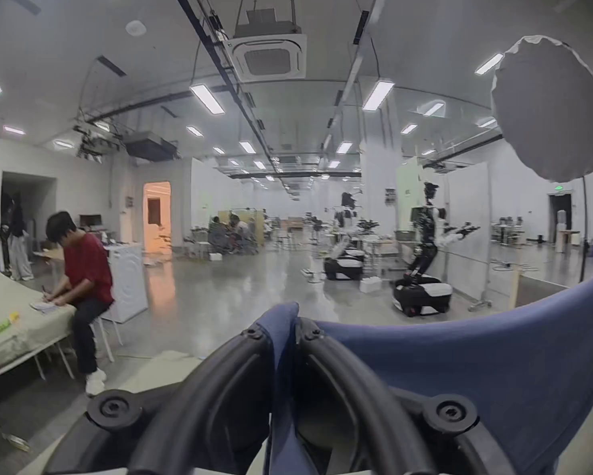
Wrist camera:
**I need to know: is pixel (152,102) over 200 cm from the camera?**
Yes

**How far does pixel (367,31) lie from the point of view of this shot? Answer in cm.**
278.0

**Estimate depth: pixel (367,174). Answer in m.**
6.141

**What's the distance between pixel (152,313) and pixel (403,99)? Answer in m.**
8.620

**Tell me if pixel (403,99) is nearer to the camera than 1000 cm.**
Yes

